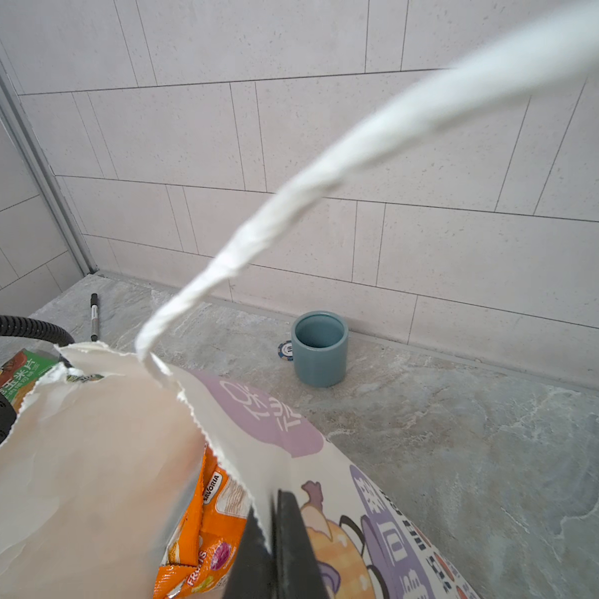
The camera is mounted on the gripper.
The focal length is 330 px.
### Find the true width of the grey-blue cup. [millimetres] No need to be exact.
70

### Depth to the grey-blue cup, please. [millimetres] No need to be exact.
479

